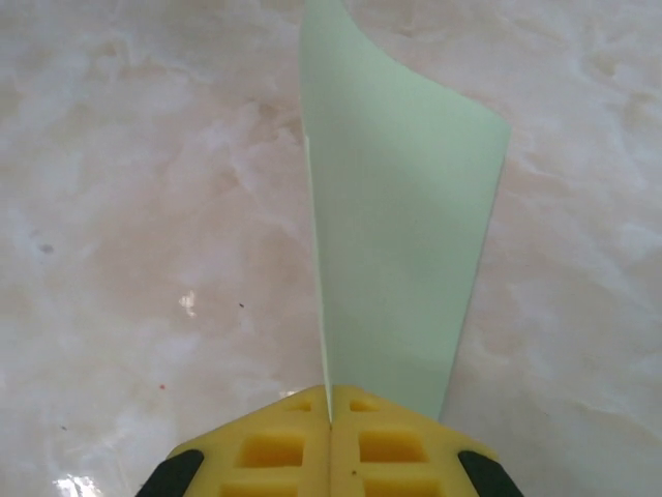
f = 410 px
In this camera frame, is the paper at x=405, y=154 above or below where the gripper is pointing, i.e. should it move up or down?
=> up
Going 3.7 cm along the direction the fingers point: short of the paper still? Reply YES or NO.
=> YES
